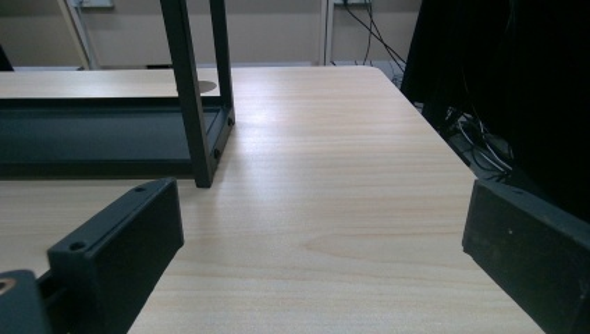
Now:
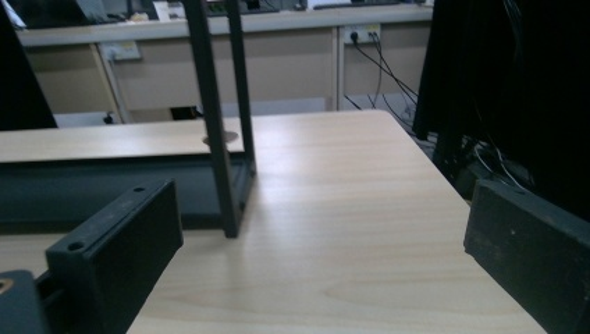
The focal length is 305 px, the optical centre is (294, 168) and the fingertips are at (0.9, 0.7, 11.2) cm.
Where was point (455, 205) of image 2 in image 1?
[449, 160]
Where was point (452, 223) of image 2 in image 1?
[446, 178]
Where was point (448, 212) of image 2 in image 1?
[441, 166]
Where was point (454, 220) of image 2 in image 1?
[447, 175]
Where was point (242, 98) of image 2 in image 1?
[221, 51]
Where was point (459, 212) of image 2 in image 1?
[453, 167]
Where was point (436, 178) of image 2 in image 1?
[428, 133]
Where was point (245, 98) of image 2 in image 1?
[226, 47]
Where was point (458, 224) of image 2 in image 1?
[451, 179]
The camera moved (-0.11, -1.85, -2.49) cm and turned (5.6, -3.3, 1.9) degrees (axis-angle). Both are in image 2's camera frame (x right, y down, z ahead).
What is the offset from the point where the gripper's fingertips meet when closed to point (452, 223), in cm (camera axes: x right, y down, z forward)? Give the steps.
Match in image 1: (446, 178)
Lens distortion: small
Corrected for the turn = (446, 178) rotated by (-5.6, 3.3, -1.9) degrees = (471, 203)
Disparity in y = 203 − 223 = -20 px
Pixels from centre = 203 − 168 = 35 px
Depth = (focal length × move down − pixels from centre × move ahead) ÷ disparity = (305 × (-1.85) − 35 × (-2.49)) ÷ (-20) = (-564.25 − (-87.15)) ÷ (-20) = -477.1 ÷ (-20) = 23.9 cm
Right of the camera = (x − centre x) × depth ÷ focal length = (452 − 294) × 23.9 ÷ 305 = 12.4 cm
Down from the camera = (y − centre y) × depth ÷ focal length = (223 − 168) × 23.9 ÷ 305 = 4.3 cm
From the fingertips = (right, down, depth) − fingertips = (12.4, 4.3, 23.9) − (0.9, 0.7, 11.2) = (11.5, 3.6, 12.7) cm
Would closing now pinch that exact spot? no
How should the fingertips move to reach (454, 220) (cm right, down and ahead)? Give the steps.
Match in image 1: (447, 175)
Lens distortion: small
Corrected for the turn = (447, 175) rotated by (-5.6, 3.3, -1.9) degrees = (471, 200)
Disparity in y = 200 − 220 = -20 px
Pixels from centre = 200 − 168 = 32 px
Depth = (focal length × move down − pixels from centre × move ahead) ÷ disparity = (305 × (-1.85) − 32 × (-2.49)) ÷ (-20) = (-564.25 − (-79.68)) ÷ (-20) = -484.57 ÷ (-20) = 24.2 cm
Right of the camera = (x − centre x) × depth ÷ focal length = (454 − 294) × 24.2 ÷ 305 = 12.7 cm
Down from the camera = (y − centre y) × depth ÷ focal length = (220 − 168) × 24.2 ÷ 305 = 4.1 cm
From the fingertips = (right, down, depth) − fingertips = (12.7, 4.1, 24.2) − (0.9, 0.7, 11.2) = (11.8, 3.4, 13.0) cm
Would closing now pinch that exact spot? no
